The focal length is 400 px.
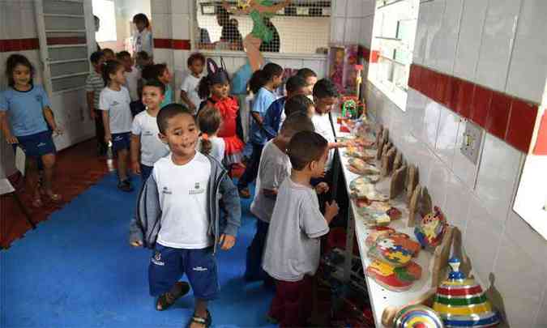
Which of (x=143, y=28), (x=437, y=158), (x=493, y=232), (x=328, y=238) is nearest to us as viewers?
(x=493, y=232)

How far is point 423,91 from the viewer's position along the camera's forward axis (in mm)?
2211

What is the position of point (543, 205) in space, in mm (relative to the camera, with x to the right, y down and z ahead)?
(810, 124, 1205)

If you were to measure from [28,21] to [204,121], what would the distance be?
3240mm

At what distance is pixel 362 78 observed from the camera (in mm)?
4977

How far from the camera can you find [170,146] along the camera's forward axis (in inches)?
81.8

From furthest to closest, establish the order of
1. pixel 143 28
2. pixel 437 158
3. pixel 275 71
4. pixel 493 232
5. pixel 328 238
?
pixel 143 28 → pixel 275 71 → pixel 328 238 → pixel 437 158 → pixel 493 232

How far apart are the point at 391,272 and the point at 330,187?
2071mm

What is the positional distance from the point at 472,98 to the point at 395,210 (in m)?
0.74

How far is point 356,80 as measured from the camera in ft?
15.1

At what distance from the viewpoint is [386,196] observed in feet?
7.59

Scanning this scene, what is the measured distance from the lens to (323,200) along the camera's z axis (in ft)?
11.2

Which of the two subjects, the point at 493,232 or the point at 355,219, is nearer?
the point at 493,232

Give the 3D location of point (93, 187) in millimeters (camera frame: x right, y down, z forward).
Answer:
(-1975, 258, 4406)

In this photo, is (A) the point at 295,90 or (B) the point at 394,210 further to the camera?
(A) the point at 295,90

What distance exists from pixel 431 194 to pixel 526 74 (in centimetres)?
93

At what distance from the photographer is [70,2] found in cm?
545

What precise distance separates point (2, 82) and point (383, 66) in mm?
4039

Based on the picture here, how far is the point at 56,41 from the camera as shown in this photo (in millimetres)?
5148

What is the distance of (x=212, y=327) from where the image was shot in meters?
2.40

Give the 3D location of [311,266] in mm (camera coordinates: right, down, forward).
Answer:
(198, 535, 2086)

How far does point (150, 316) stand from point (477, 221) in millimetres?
1971

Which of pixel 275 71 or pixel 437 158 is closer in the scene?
pixel 437 158
